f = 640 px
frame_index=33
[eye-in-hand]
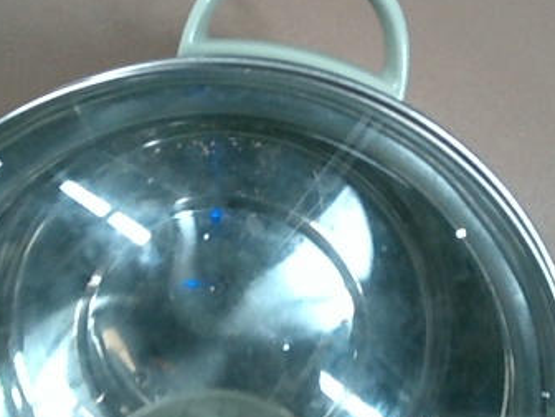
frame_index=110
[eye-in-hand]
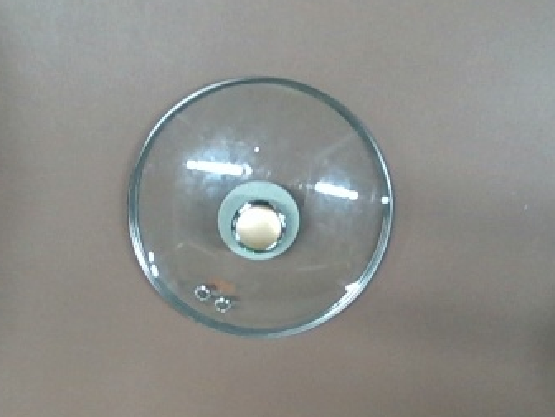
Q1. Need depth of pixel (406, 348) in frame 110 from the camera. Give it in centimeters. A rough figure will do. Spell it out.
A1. sixty-two centimetres

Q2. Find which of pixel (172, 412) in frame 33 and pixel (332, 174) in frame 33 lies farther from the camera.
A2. pixel (332, 174) in frame 33

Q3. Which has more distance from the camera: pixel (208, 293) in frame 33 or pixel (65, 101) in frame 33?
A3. pixel (208, 293) in frame 33

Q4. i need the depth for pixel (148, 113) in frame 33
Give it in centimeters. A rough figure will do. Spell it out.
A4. nineteen centimetres

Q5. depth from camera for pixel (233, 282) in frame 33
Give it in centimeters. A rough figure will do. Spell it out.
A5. thirty-one centimetres

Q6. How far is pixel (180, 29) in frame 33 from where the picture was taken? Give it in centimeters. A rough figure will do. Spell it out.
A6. thirty-one centimetres

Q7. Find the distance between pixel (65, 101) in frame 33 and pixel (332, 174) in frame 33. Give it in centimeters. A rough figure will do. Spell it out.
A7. eleven centimetres

